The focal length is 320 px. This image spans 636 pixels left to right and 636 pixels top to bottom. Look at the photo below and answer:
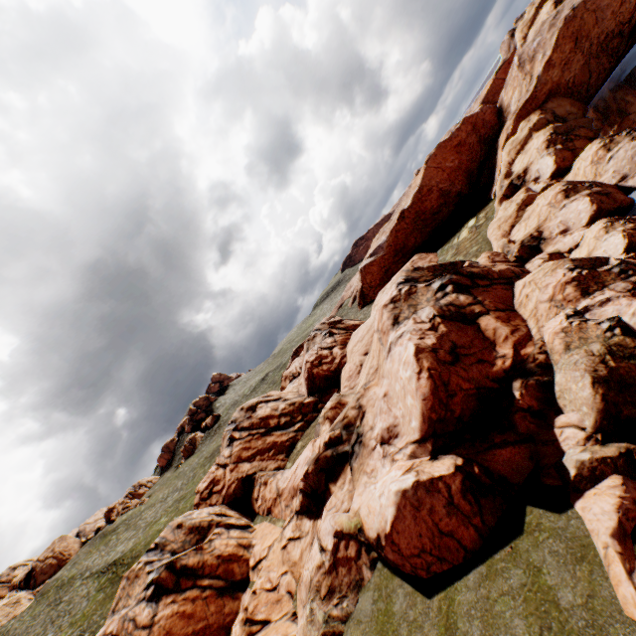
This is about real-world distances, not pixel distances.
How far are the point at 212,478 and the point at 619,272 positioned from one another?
37.5 metres

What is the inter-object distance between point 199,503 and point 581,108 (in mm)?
57698

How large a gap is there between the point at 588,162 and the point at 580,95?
59.4 feet

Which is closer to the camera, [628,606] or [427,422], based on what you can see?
[628,606]

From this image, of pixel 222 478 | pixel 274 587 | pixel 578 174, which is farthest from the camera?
pixel 222 478

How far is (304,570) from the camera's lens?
17578 millimetres

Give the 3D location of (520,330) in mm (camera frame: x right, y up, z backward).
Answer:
(9738, -598, -15312)

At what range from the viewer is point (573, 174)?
2558 centimetres

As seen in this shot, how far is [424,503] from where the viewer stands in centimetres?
1292

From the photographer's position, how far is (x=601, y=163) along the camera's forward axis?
2288 centimetres

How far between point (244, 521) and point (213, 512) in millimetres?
2969

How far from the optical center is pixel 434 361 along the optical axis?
593 inches

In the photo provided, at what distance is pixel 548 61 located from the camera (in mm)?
33906

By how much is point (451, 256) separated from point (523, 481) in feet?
103

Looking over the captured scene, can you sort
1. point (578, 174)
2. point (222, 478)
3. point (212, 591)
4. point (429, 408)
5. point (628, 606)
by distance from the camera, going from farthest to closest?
point (222, 478) > point (578, 174) > point (212, 591) > point (429, 408) > point (628, 606)

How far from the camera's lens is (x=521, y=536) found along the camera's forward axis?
35.3ft

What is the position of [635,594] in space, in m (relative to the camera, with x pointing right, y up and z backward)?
(7.72, -6.73, -7.73)

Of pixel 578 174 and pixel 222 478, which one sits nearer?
pixel 578 174

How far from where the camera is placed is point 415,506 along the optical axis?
13078 mm

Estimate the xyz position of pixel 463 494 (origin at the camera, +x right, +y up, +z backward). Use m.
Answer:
(5.62, -6.80, -12.27)

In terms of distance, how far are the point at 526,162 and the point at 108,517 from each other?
323 ft

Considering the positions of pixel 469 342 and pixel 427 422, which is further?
pixel 469 342

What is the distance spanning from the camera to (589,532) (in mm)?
9406
